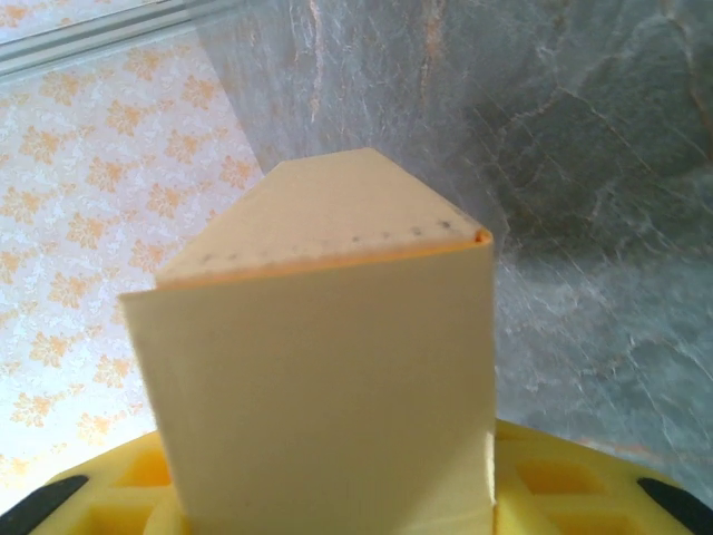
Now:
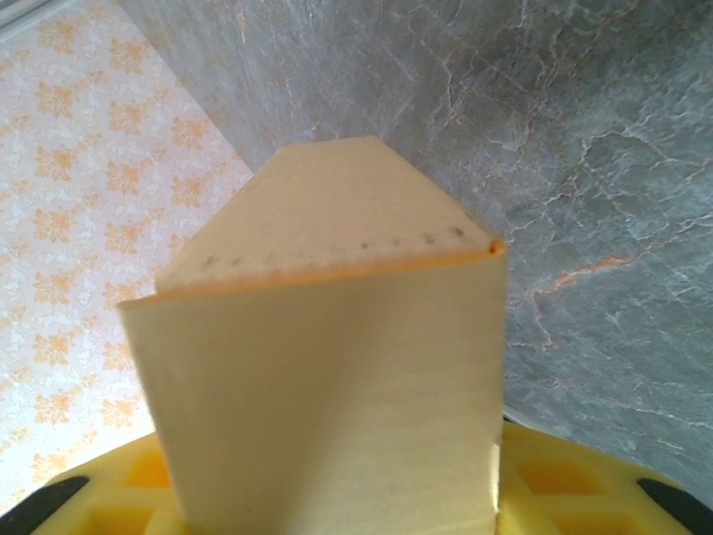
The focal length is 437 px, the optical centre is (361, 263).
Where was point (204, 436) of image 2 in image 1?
on the gripper
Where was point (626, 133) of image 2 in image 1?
[679, 349]
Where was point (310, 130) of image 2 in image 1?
hidden
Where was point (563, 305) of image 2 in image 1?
hidden
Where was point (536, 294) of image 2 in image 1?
hidden
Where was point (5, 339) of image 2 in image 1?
[8, 330]
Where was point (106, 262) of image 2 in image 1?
[125, 276]
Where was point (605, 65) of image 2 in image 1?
[670, 284]
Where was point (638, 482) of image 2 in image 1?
on the gripper
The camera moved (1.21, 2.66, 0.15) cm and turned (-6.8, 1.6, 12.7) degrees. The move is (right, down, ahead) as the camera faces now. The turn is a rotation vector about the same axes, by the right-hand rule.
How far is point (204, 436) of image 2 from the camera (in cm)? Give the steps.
Match in image 1: it moves with the camera, so can't triangulate
Depth ~ 5.2 cm
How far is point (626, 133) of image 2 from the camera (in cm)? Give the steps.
Match in image 1: (679, 349)
Lens distortion: small
Without the rotation = (679, 349) rotated by (6.8, -1.6, -12.7) degrees = (664, 227)
Disparity in y = 227 - 133 = 94 px
Pixels from centre = 227 - 263 = -36 px
Depth = (focal length * move down - pixels from centre * move ahead) / disparity = (437 * 2.66 - (-36) * 0.15) / 94 = (1162.42 - (-5.4)) / 94 = 1167.82 / 94 = 12.4 cm
